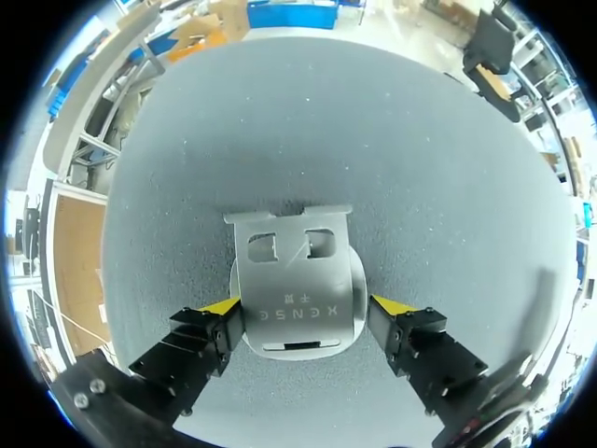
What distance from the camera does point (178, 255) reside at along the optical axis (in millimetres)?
115

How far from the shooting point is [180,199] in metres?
0.118

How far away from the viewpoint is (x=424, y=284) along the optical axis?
0.391 feet

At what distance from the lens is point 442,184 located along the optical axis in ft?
0.411

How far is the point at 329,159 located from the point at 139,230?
15.8cm

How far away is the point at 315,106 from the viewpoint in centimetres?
12.7

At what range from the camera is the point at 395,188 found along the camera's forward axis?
0.406 ft

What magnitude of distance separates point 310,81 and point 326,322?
176mm

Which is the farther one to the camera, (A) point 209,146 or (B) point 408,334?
(A) point 209,146

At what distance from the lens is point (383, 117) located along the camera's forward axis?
0.128m

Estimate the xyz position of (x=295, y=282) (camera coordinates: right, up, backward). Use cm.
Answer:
(-0.6, -2.6, -9.7)

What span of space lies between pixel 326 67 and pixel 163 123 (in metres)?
0.156

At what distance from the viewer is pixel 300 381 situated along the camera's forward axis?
0.365 ft

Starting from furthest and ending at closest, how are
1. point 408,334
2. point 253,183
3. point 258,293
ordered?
point 253,183 > point 258,293 > point 408,334

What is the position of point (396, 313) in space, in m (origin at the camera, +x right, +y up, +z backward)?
(0.042, -0.038, -0.078)

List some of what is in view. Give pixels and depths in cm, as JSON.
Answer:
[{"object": "metal phone stand", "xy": [296, 298], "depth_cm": 9.6}]

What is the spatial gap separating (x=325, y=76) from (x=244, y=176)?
11.4 cm
